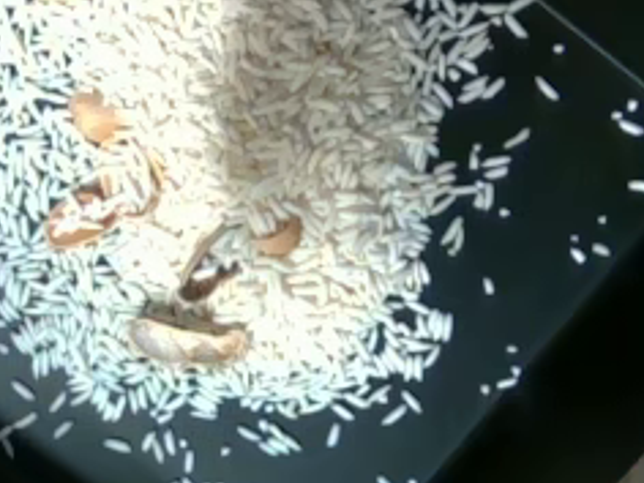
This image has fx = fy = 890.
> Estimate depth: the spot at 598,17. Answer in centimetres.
Roughly 20.4 cm from the viewpoint.
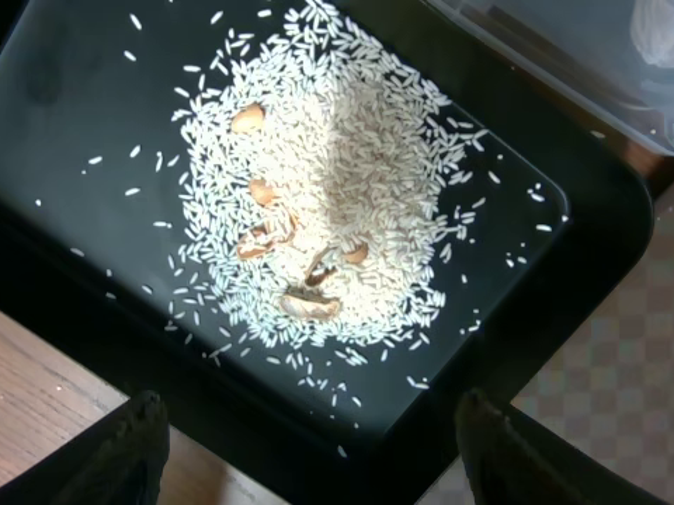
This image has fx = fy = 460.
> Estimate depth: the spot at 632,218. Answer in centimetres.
Roughly 17.8 cm from the viewpoint.
